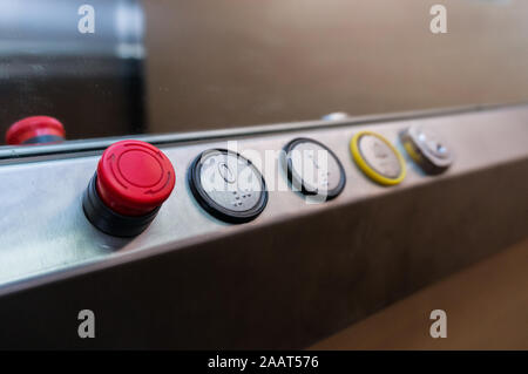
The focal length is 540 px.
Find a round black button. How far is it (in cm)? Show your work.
Position in the image: (228, 185)
Edges: (195, 160), (261, 211)
Size in pixels = sqrt((261 - 195)^2 + (211 - 160)^2) = 83 px
Physical size: about 3.7 cm
Distance = focal length * physical size / size in pixels = 540 * 3.7 / 83 = 24.1 cm
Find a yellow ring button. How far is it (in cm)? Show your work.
Position in the image: (378, 158)
Edges: (353, 136), (403, 179)
Size in pixels = sqrt((403 - 353)^2 + (179 - 136)^2) = 66 px
Physical size: about 3.6 cm
Distance = focal length * physical size / size in pixels = 540 * 3.6 / 66 = 29.5 cm
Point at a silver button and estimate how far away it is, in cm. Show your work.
Position in the image: (313, 168)
Edges: (286, 144), (339, 192)
Size in pixels = sqrt((339 - 286)^2 + (192 - 144)^2) = 72 px
Physical size: about 3.6 cm
Distance = focal length * physical size / size in pixels = 540 * 3.6 / 72 = 27.0 cm
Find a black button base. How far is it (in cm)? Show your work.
Position in the image: (112, 217)
Edges: (82, 199), (143, 230)
Size in pixels = sqrt((143 - 82)^2 + (230 - 199)^2) = 68 px
Physical size: about 2.6 cm
Distance = focal length * physical size / size in pixels = 540 * 2.6 / 68 = 20.6 cm
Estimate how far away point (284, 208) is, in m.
0.249
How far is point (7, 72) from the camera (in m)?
0.265
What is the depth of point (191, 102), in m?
0.359
